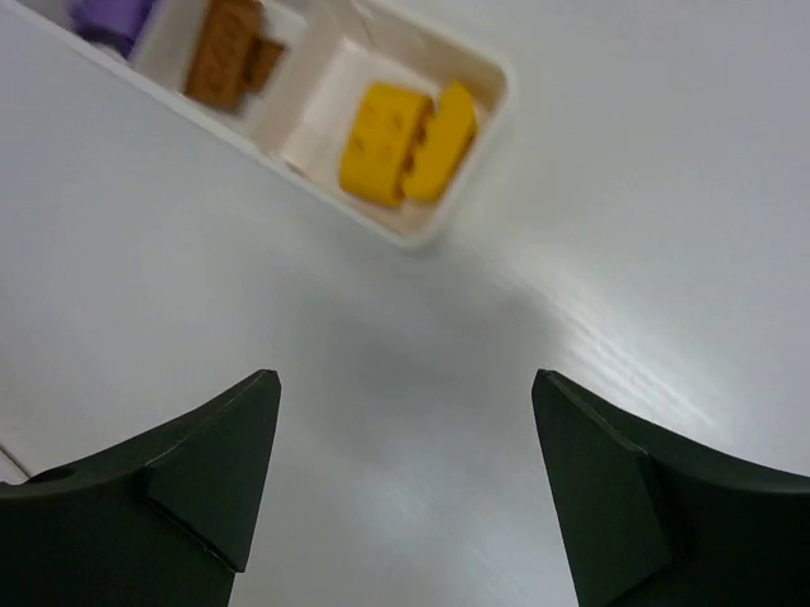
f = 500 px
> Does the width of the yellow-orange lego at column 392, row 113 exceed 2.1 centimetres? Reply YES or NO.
YES
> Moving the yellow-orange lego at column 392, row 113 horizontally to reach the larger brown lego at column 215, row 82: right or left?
left
